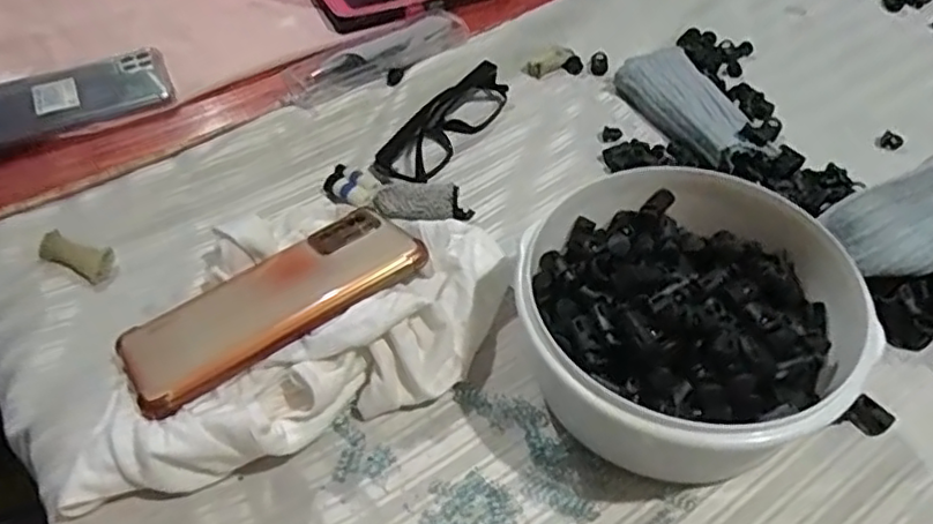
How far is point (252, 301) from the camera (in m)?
0.38
